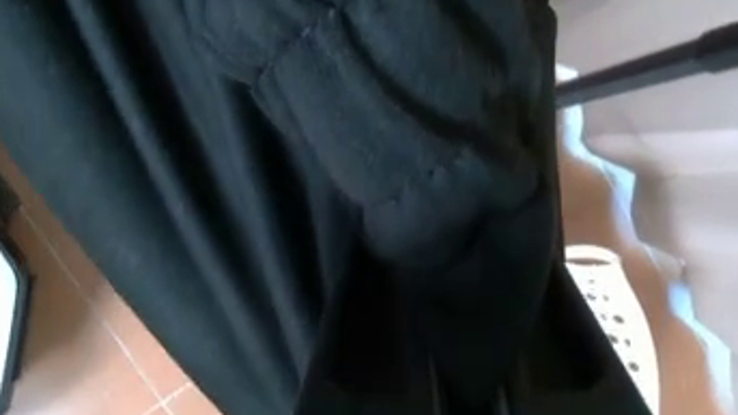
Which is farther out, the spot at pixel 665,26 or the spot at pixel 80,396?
the spot at pixel 80,396
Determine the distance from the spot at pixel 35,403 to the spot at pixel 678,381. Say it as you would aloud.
forty-five inches
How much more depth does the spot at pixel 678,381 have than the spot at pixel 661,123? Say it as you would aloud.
thirteen inches
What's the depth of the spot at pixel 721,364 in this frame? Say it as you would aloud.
fifty inches
